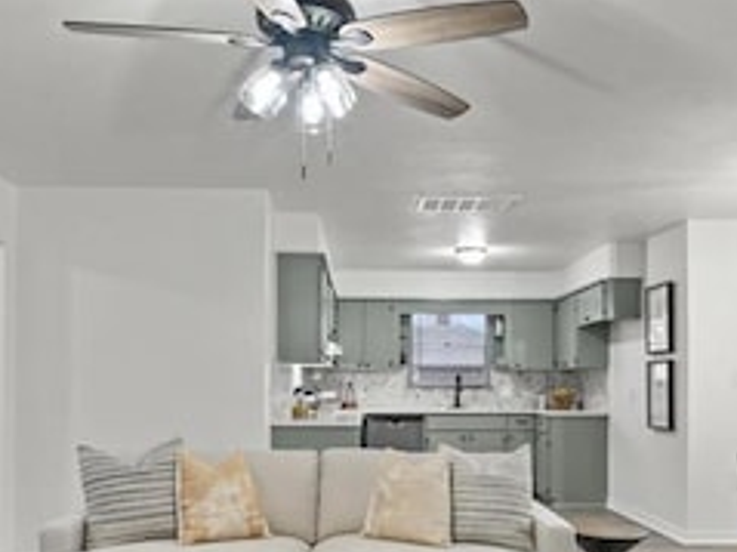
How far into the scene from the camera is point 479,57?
3.35 meters

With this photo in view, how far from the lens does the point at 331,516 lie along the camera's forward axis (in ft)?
12.5

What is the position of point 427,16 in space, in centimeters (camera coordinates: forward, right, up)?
(232, 16, 66)

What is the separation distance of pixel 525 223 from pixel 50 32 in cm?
410

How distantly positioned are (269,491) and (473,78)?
200 centimetres

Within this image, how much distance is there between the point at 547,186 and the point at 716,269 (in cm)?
175

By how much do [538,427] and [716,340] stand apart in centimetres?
251

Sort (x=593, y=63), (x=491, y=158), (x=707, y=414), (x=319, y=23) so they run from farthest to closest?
(x=707, y=414) > (x=491, y=158) > (x=593, y=63) > (x=319, y=23)

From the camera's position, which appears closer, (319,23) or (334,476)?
(319,23)

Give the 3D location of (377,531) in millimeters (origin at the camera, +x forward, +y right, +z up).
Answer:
(3605, 43, -1112)

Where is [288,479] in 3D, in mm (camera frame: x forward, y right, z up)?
(3903, -366, -951)

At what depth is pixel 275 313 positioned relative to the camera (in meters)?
6.51

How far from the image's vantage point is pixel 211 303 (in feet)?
18.0

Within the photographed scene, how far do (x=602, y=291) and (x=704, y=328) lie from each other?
1331 mm

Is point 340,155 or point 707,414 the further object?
point 707,414

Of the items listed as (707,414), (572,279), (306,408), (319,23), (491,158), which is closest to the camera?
(319,23)

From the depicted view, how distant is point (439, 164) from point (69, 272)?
8.00ft

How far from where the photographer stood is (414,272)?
9.18m

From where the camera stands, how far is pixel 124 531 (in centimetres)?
355

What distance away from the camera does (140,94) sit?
3.83 m

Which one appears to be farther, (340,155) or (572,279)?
(572,279)

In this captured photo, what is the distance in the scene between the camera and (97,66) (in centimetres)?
352

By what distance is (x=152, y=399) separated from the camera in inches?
213
